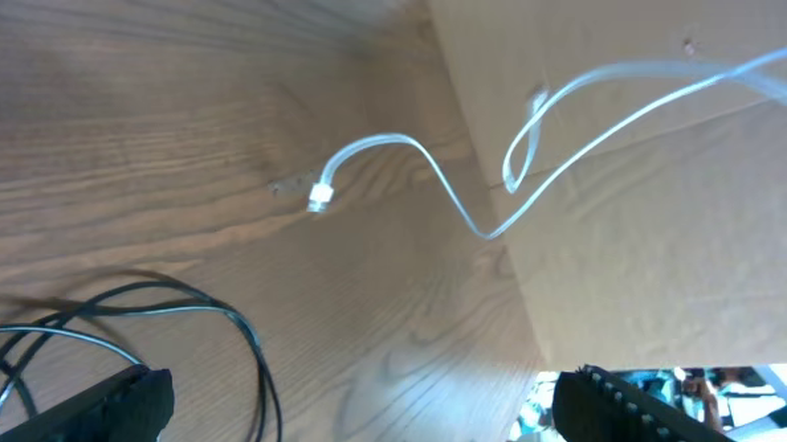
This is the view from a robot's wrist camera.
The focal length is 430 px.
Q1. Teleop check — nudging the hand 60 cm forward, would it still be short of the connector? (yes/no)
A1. No.

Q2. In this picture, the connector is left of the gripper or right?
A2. left

